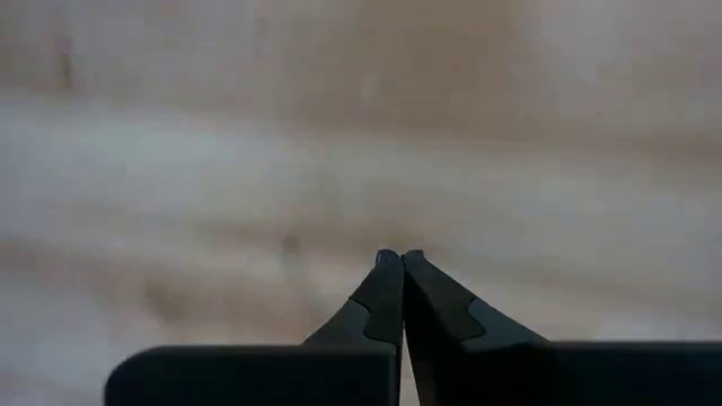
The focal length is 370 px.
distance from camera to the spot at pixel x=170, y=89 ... 10 cm
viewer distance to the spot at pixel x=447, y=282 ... 8 cm
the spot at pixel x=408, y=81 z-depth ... 9 cm
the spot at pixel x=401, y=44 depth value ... 9 cm
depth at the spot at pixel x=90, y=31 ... 10 cm
